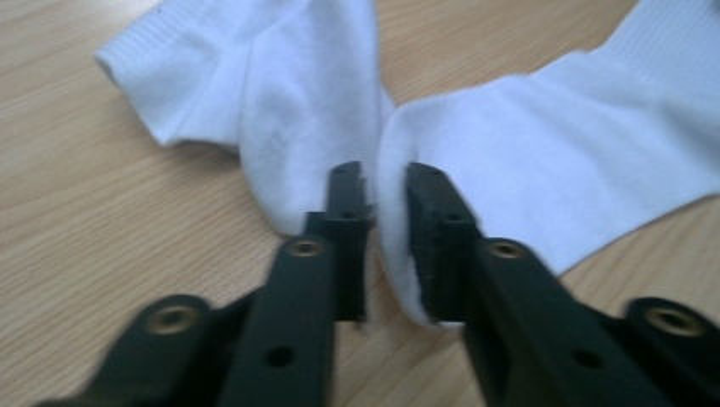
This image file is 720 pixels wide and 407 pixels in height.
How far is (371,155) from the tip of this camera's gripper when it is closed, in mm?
22

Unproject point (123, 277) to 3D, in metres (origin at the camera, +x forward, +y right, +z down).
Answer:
(0.123, -0.080, 0.025)

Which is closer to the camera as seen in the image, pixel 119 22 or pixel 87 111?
pixel 87 111

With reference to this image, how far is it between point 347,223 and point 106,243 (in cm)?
9.9

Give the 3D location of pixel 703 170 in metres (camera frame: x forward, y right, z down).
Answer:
(0.149, 0.140, -0.014)

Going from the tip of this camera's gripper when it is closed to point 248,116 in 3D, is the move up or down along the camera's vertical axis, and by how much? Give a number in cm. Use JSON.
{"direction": "up", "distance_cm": 3.3}

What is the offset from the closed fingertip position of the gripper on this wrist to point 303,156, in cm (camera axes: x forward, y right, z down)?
(2.2, -3.1, -1.9)

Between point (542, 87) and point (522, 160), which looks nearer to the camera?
point (522, 160)

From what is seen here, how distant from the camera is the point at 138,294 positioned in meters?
0.12

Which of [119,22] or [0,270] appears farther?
[119,22]

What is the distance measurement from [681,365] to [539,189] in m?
0.09

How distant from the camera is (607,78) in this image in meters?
0.17

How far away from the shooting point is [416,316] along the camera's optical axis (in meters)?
0.11

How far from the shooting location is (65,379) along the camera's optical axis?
0.11m

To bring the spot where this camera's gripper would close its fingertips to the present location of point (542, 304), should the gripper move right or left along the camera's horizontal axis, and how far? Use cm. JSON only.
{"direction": "right", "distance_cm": 2.0}

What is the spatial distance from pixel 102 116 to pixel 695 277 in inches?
9.42

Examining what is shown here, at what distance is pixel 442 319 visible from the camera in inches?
3.38

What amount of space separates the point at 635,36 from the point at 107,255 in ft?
0.84

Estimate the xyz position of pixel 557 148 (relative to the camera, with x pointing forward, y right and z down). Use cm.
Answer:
(15.0, 8.1, -2.3)

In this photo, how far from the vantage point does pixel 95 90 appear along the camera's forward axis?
0.531 feet

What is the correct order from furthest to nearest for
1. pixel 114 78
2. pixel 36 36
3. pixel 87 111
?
pixel 36 36, pixel 87 111, pixel 114 78

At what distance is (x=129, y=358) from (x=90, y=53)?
179 millimetres

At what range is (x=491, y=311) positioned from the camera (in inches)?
2.66

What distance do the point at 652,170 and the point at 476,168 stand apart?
7.4cm

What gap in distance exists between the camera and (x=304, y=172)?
133mm

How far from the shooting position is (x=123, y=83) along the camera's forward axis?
13.3cm

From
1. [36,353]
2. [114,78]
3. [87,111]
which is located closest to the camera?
[36,353]
